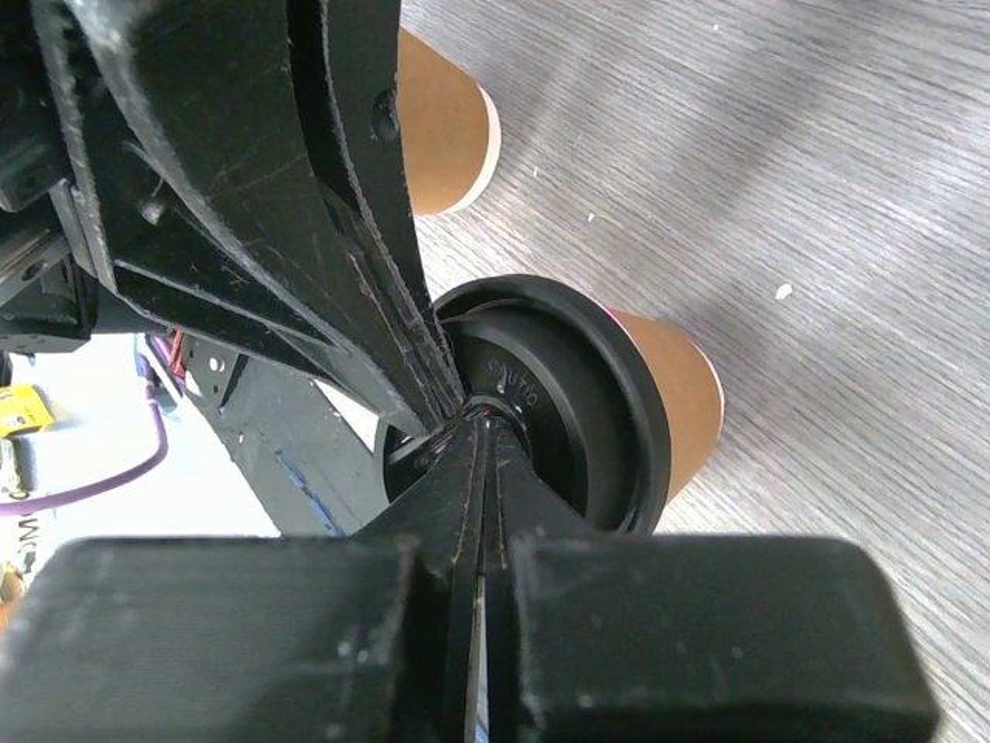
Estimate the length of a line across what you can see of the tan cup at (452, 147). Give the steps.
Real span ~ 6.2 cm
Opposite edges: (443, 57), (458, 208)
Apparent span = sqrt((458 - 443)**2 + (208 - 57)**2) = 152 px
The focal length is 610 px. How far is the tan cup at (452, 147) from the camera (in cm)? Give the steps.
Distance = focal length * real span / apparent span = 610 * 6.2 / 152 = 24.9 cm
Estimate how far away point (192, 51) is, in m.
0.063
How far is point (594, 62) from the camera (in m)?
0.241
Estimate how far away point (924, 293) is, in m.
0.181
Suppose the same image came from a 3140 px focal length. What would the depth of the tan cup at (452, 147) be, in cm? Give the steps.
Distance = focal length * real span / apparent span = 3140 * 6.2 / 152 = 128.1 cm
